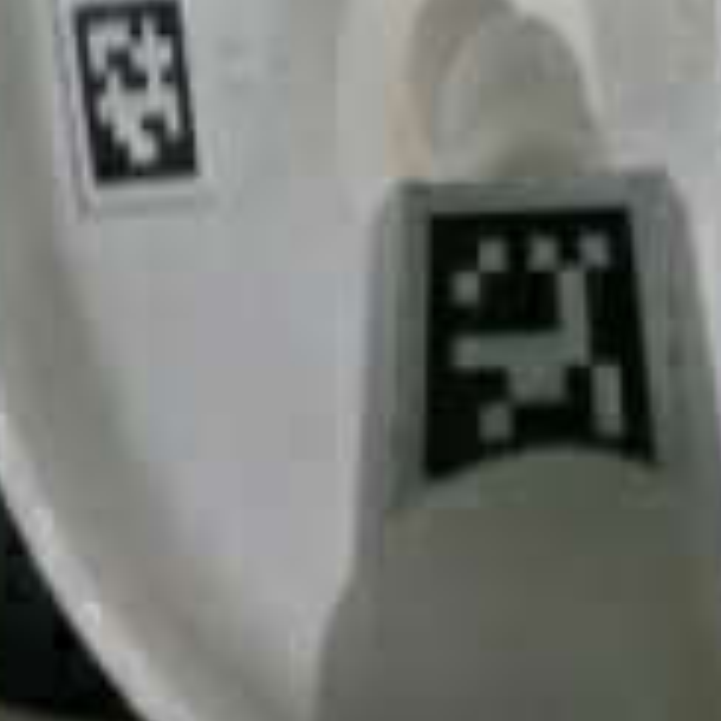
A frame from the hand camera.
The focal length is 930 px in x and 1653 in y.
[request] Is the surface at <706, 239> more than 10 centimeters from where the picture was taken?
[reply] yep
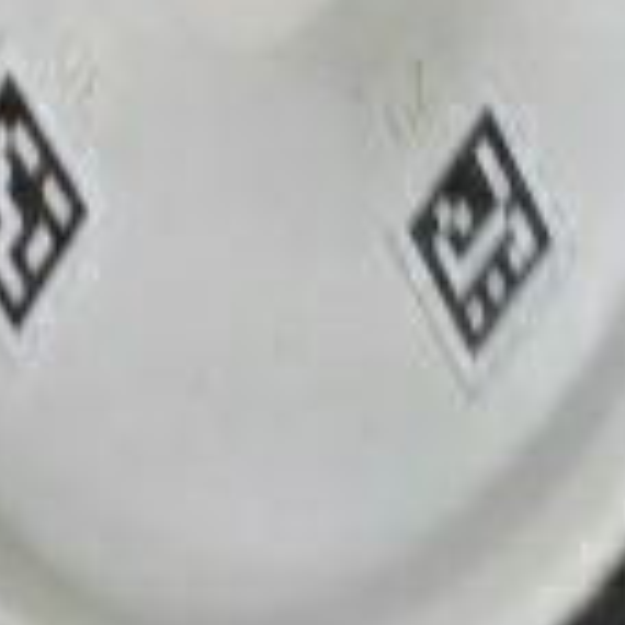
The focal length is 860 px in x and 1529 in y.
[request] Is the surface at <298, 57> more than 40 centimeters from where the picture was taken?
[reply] nope
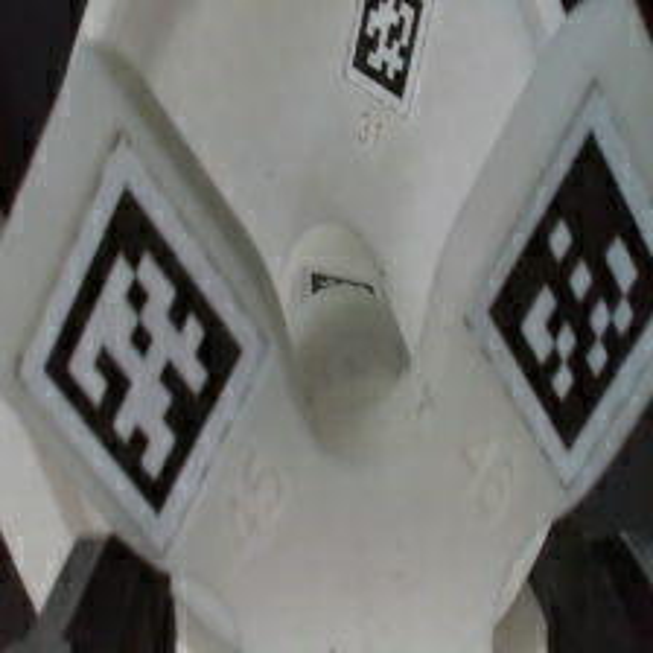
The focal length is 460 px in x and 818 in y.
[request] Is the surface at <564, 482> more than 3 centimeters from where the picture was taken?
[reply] yep
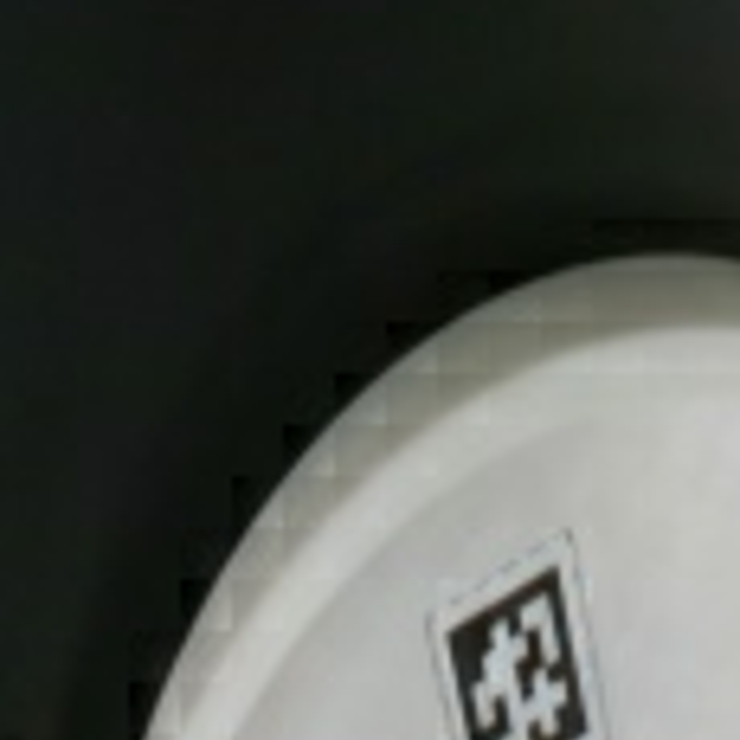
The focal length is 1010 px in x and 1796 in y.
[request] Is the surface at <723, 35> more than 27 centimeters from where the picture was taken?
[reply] nope
